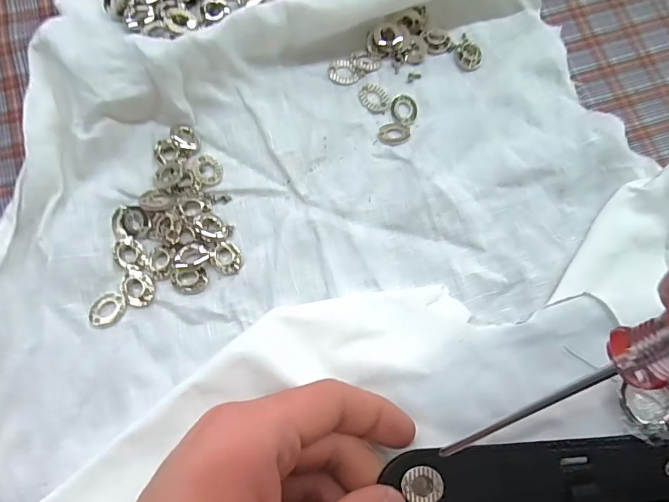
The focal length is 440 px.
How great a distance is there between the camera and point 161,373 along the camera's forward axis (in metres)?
0.203

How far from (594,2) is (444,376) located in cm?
23.1

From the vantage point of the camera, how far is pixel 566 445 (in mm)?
179

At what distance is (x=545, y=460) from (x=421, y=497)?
5.6 cm

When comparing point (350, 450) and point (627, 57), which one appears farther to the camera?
point (627, 57)

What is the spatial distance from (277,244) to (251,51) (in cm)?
10.1

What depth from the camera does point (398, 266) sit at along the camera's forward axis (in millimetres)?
211

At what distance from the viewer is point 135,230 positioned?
219 millimetres

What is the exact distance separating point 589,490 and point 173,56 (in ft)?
0.859

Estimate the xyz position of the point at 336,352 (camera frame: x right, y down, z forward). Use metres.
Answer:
(0.001, 0.045, 0.194)

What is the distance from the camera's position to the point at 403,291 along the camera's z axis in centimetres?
20.4

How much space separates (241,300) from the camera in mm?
207

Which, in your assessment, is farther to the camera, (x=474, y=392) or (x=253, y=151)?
(x=253, y=151)

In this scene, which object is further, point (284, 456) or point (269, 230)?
point (269, 230)

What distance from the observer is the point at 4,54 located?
251 mm

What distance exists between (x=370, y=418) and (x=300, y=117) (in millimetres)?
152

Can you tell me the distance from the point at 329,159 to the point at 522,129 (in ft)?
0.338

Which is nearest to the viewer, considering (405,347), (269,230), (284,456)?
(284,456)

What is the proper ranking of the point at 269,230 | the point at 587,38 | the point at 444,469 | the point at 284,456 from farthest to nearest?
1. the point at 587,38
2. the point at 269,230
3. the point at 444,469
4. the point at 284,456

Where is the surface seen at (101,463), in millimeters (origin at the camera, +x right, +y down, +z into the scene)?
(-96, 88, 189)

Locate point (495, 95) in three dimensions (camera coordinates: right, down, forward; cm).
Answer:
(8.5, -8.2, 22.5)

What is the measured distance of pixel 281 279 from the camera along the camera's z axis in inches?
8.15

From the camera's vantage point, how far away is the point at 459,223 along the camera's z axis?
21.3cm
